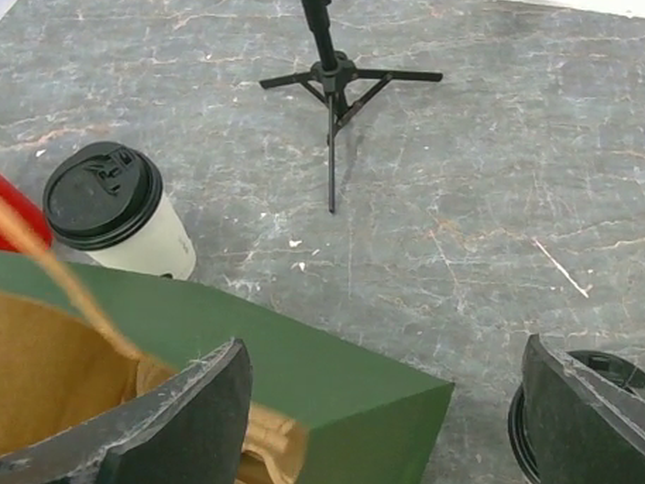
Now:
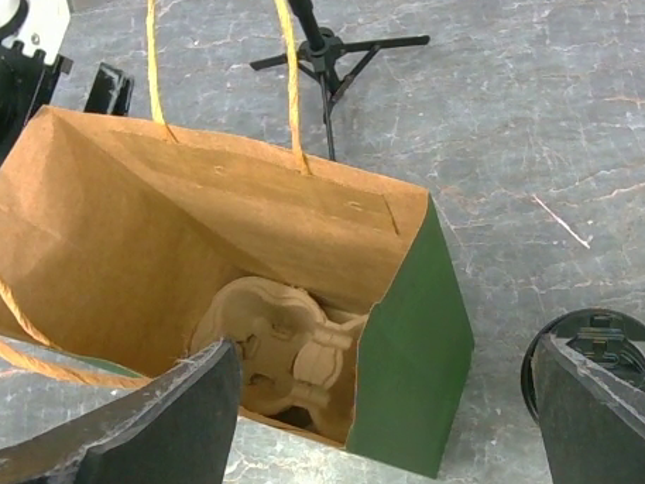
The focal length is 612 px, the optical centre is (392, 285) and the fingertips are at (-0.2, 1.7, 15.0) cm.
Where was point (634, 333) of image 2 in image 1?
[633, 380]
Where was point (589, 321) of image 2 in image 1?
[587, 359]
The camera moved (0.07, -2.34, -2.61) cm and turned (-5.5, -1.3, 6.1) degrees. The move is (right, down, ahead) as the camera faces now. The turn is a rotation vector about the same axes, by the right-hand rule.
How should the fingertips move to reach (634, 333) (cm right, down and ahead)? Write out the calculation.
In image 1: (633, 380)
Lens distortion: small
Without the rotation = (633, 380) rotated by (5.5, 1.3, -6.1) degrees = (653, 294)
Disparity in y = 294 - 333 = -39 px
Pixels from centre = 294 - 285 = 9 px
Depth = (focal length * move down - pixels from centre * move ahead) / disparity = (612 * (-2.34) - 9 * (-2.61)) / (-39) = (-1432.08 - (-23.49)) / (-39) = -1408.59 / (-39) = 36.1 cm
Right of the camera = (x - centre x) * depth / focal length = (634 - 392) * 36.1 / 612 = 14.3 cm
Down from the camera = (y - centre y) * depth / focal length = (333 - 285) * 36.1 / 612 = 2.8 cm
Offset = (right, down, depth) - fingertips = (14.3, 2.8, 36.1) - (-0.2, 1.7, 15.0) = (14.5, 1.1, 21.1) cm
Between the fingers? no
